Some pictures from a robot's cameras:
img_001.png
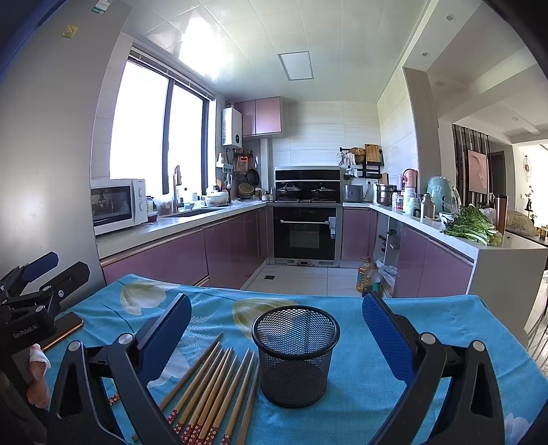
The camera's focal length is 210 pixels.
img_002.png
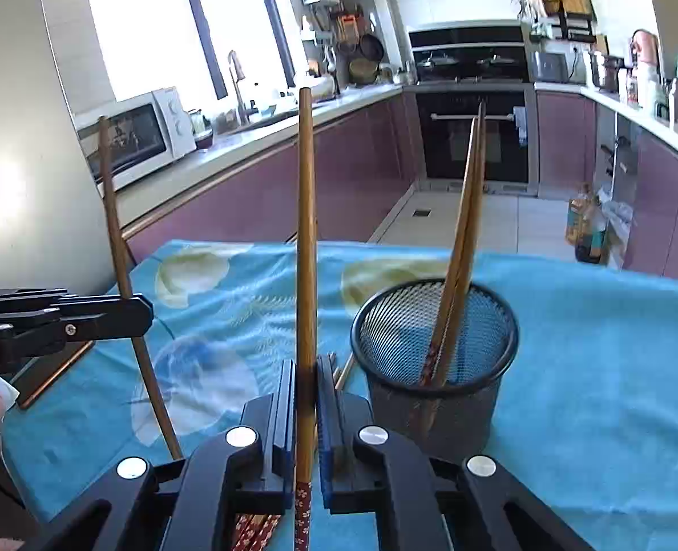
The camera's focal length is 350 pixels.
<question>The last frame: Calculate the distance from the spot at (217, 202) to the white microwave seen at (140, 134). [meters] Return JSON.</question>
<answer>{"result_m": 0.33}</answer>
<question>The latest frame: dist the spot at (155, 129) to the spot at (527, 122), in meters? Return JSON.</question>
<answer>{"result_m": 2.10}</answer>
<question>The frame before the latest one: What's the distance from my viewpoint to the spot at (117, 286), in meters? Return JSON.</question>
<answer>{"result_m": 0.44}</answer>
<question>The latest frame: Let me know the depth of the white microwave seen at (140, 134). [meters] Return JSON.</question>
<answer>{"result_m": 0.84}</answer>
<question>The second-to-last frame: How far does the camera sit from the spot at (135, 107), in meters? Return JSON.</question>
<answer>{"result_m": 1.19}</answer>
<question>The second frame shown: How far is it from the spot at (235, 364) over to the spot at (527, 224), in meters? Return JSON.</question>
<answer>{"result_m": 2.02}</answer>
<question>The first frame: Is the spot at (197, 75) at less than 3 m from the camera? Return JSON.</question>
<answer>{"result": true}</answer>
